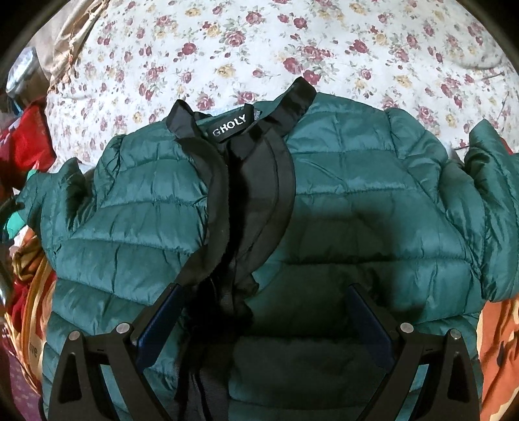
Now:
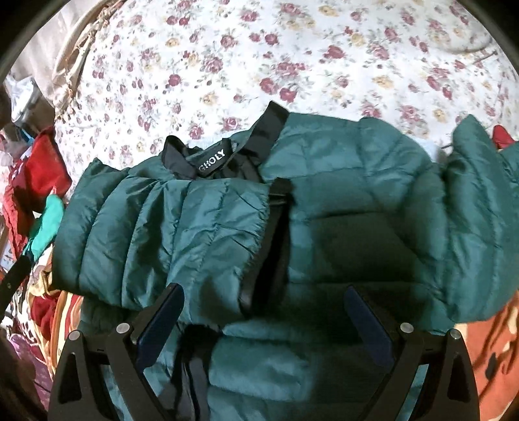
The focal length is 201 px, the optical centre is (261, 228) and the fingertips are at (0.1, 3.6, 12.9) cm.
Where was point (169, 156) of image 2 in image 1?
[177, 119]
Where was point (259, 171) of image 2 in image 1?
[285, 141]
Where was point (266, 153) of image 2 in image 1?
[292, 126]
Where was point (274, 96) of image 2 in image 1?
[297, 76]
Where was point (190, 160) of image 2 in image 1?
[202, 124]
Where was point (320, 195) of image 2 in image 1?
[358, 170]
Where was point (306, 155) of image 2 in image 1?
[337, 132]
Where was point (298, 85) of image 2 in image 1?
[322, 70]
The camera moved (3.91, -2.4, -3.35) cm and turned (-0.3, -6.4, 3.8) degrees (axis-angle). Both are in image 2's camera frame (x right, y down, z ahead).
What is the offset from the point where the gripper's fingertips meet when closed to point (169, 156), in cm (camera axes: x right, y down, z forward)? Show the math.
In image 1: (177, 119)
Lens distortion: too large to triangulate
Depth ≈ 23.3 cm
Right of the camera ≈ -12.2 cm
Down from the camera ≈ -9.6 cm
Offset = (right, down, depth) - fingertips = (-12.2, -9.6, 23.3) - (0.1, 3.6, 12.9) = (-12.3, -13.2, 10.4) cm
Would the fingertips close on that exact spot? no
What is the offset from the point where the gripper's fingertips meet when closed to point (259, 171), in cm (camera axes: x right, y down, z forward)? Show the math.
In image 1: (285, 141)
Lens distortion: small
Corrected for the turn = (285, 141) rotated by (0.3, 6.4, -3.8) degrees = (302, 136)
Shift in x = 302 - 259 = 43 px
Pixels from centre = 302 - 261 = 41 px
Depth = (focal length * move right - pixels from centre * move ahead) / shift = (201 * 3.91 - 41 * (-3.35)) / 43 = (785.91 - (-137.35)) / 43 = 923.26 / 43 = 21.5 cm
Right of the camera ≈ -0.2 cm
Down from the camera ≈ -6.4 cm
Offset = (right, down, depth) - fingertips = (-0.2, -6.4, 21.5) - (0.1, 3.6, 12.9) = (-0.3, -10.0, 8.6) cm
Would the fingertips close on that exact spot? no
